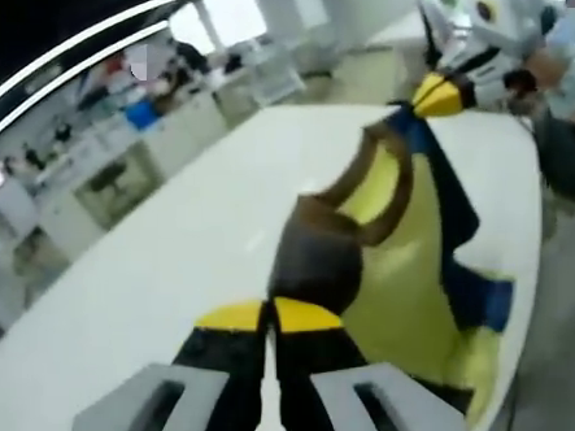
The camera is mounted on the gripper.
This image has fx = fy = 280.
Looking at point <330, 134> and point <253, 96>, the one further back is point <253, 96>.
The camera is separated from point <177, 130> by 2.22 meters.
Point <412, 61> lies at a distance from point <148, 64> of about 4.59 meters.
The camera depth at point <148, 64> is 4.16 meters.
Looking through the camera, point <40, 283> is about 2.09 meters away.
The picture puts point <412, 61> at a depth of 1.94 meters.
